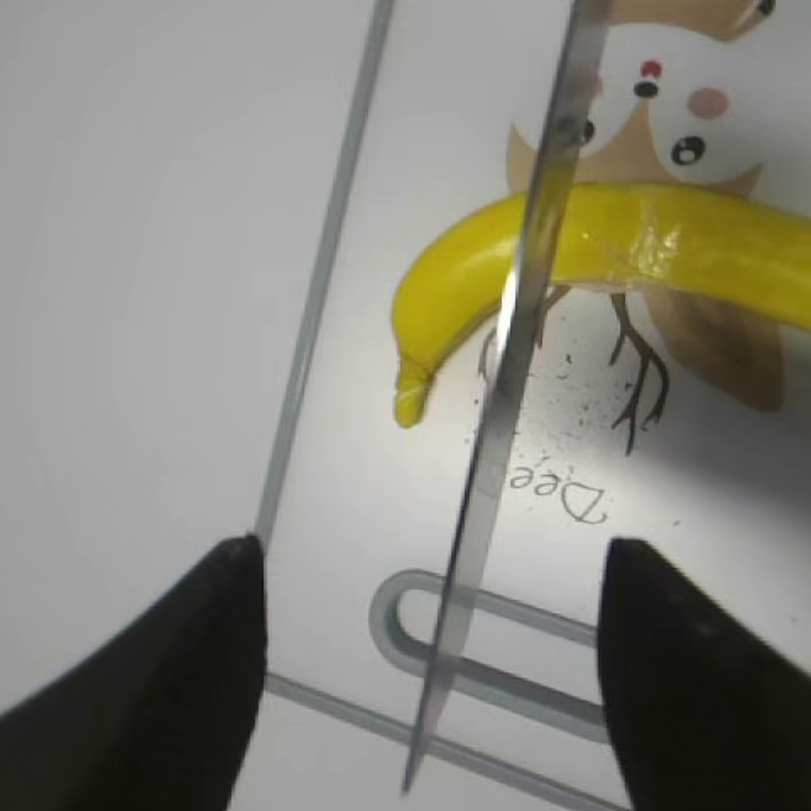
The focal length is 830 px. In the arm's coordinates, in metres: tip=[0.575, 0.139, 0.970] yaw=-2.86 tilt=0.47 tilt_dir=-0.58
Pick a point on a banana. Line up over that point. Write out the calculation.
Banana: pixel (791, 269)
Going straight down, the gripper lands at: (588, 468)
Gap right in the picture ≈ 0.063 m
Gap up in the picture ≈ 0.067 m
Picture right, in the arm's axes = (cos(yaw), sin(yaw)) = (cos(-2.86), sin(-2.86)) = (-0.961, -0.278)
Picture up, in the arm's axes = (-sin(yaw), cos(yaw)) = (0.278, -0.961)
Move = gap right * picture right + gap up * picture up = 0.063 * (-0.961, -0.278) + 0.067 * (0.278, -0.961) = (-0.042, -0.082) m
Target = tip + move = (0.575, 0.139) + (-0.042, -0.082) = (0.533, 0.057) m
Distance to move = sqrt((-0.042)^2 + (-0.082)^2) = 0.092 m
Already lined up (within 0.02 m)? 0.092 >= 0.02, so no
